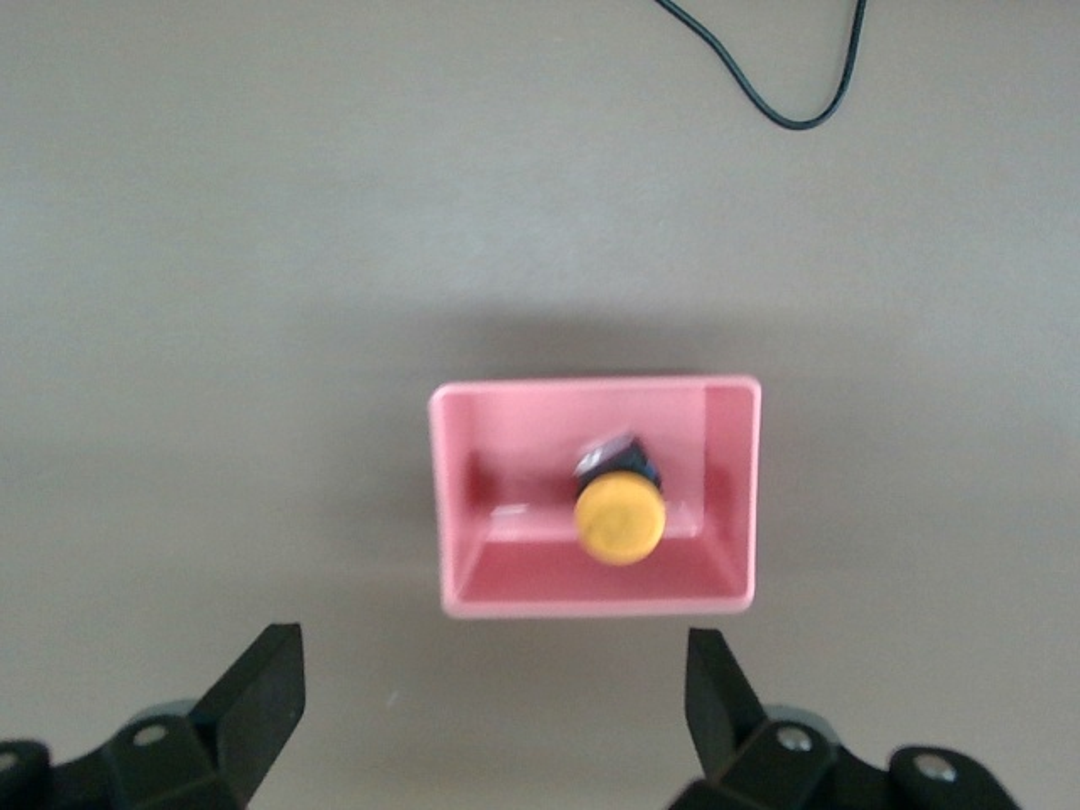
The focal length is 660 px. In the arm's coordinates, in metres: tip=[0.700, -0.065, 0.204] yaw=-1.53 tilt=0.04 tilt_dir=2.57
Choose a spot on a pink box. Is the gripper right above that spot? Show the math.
Pink box: at (512, 439)
Where the gripper would land: (530, 458)
Offset right in the image ≈ -0.010 m
Offset up in the image ≈ 0.011 m
Image right, in the arm's axes = (cos(yaw), sin(yaw)) = (cos(-1.53), sin(-1.53)) = (0.041, -0.999)
Image up, in the arm's axes = (-sin(yaw), cos(yaw)) = (0.999, 0.041)
Move = offset right × image right + offset up × image up = -0.010 × (0.041, -0.999) + 0.011 × (0.999, 0.041) = (0.011, 0.010) m
Target = tip + move = (0.700, -0.065) + (0.011, 0.010) = (0.711, -0.055) m
Length of the move = √(0.011² + 0.010²) = 0.015 m
Lined up (within 0.02 m)? 0.015 < 0.02, so yes
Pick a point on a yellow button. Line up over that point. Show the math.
Yellow button: at (620, 507)
Where the gripper would land: (530, 458)
Offset right in the image ≈ 0.042 m
Offset up in the image ≈ -0.003 m
Image right, in the arm's axes = (cos(yaw), sin(yaw)) = (cos(-1.53), sin(-1.53)) = (0.041, -0.999)
Image up, in the arm's axes = (-sin(yaw), cos(yaw)) = (0.999, 0.041)
Move = offset right × image right + offset up × image up = 0.042 × (0.041, -0.999) + (-0.003) × (0.999, 0.041) = (-0.001, -0.042) m
Target = tip + move = (0.700, -0.065) + (-0.001, -0.042) = (0.699, -0.107) m
Length of the move = √((-0.001)² + (-0.042)²) = 0.042 m
Lined up to begin with (within 0.02 m)? 0.042 ≥ 0.02, so no
